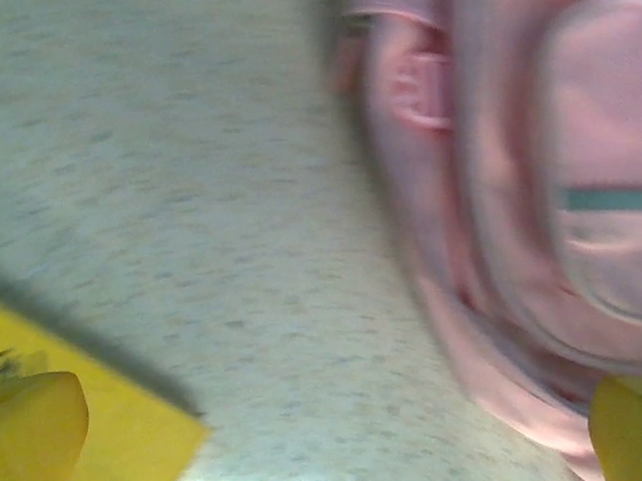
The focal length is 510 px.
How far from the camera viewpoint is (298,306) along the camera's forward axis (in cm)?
23.5

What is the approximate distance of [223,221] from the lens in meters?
0.222

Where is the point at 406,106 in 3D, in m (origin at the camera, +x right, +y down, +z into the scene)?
(0.038, -0.059, 0.218)

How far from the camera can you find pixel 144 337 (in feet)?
0.692

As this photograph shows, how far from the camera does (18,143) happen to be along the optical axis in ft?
0.631

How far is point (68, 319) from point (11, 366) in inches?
1.06

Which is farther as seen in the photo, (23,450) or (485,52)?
(485,52)

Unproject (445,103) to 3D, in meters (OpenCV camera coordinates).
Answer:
(0.056, -0.061, 0.222)

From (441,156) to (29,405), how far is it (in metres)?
0.187

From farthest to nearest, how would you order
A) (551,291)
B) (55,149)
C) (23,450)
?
(551,291) → (55,149) → (23,450)

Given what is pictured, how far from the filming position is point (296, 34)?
0.760 ft

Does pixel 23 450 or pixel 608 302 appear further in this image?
pixel 608 302

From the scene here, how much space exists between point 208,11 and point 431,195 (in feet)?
0.418

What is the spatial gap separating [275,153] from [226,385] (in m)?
0.105

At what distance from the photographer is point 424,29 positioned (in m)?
0.218

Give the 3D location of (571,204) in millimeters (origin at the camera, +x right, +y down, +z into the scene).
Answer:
(105, -15, 209)

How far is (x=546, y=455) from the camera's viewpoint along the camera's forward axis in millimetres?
292

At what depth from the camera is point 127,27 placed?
0.673 ft

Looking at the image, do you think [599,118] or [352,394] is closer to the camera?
[599,118]

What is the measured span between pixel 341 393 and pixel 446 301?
0.067 meters

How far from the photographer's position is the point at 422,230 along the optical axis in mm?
218

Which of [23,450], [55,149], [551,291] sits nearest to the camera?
[23,450]
